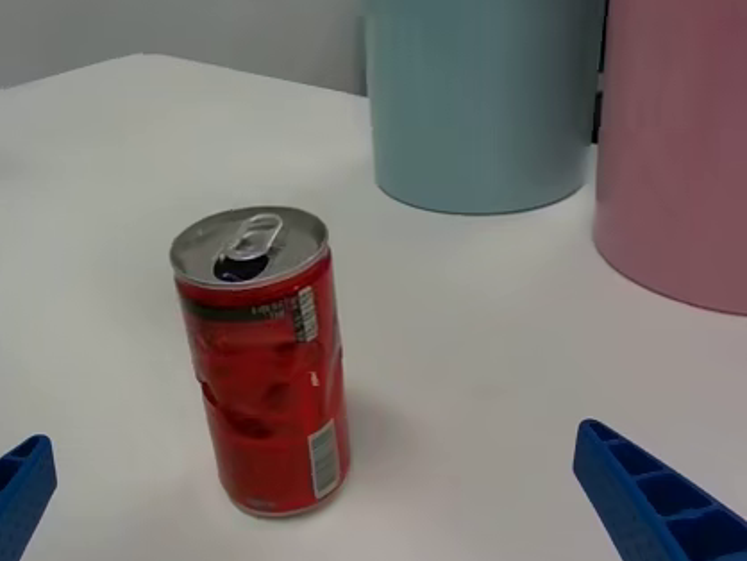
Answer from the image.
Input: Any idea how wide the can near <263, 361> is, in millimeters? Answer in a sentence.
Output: The breadth of the can near <263, 361> is about 50 millimeters.
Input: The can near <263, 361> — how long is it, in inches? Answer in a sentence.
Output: The longest measurement of the can near <263, 361> is around 4.4 inches.
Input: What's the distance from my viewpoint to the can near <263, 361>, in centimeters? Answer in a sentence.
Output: The distance from the camera to the can near <263, 361> is 22.2 centimeters.
